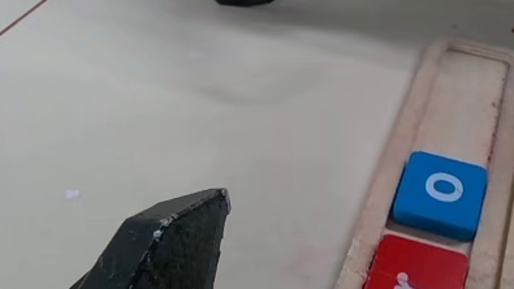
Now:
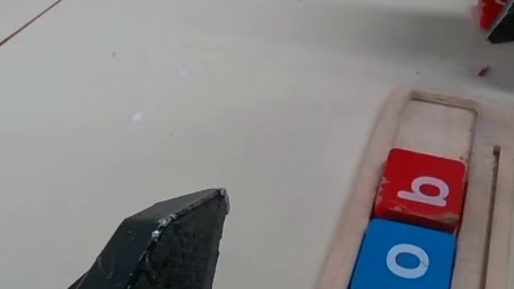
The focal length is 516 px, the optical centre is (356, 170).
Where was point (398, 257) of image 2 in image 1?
[436, 183]
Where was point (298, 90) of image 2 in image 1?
[344, 38]
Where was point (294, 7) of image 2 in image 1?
out of view
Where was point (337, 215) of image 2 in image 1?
[380, 148]
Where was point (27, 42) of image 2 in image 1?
out of view
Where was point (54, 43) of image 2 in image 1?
out of view
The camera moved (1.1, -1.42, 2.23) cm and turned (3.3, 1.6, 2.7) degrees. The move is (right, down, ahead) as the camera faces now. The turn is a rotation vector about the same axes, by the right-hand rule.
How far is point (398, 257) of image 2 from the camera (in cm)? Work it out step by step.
In image 1: (436, 183)
Lens distortion: small
With the camera's turn undone = (436, 183) rotated by (-3.3, -1.6, -2.7) degrees = (423, 209)
Shift in y = 209 - 257 = -48 px
Pixels from centre = 209 - 170 = 39 px
Depth = (focal length · move down - pixels from centre · move ahead) / shift = (516 · (-1.42) - 39 · 2.23) / (-48) = (-732.72 - 86.97) / (-48) = -819.69 / (-48) = 17.1 cm
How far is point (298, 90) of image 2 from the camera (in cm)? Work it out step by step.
In image 1: (344, 38)
Lens distortion: small
With the camera's turn undone = (344, 38) rotated by (-3.3, -1.6, -2.7) degrees = (324, 70)
Shift in x = 324 - 298 = 26 px
Pixels from centre = 324 - 356 = -32 px
Depth = (focal length · move right - pixels from centre · move ahead) / shift = (516 · 1.1 - (-32) · 2.23) / 26 = (567.6 - (-71.36)) / 26 = 638.96 / 26 = 24.6 cm
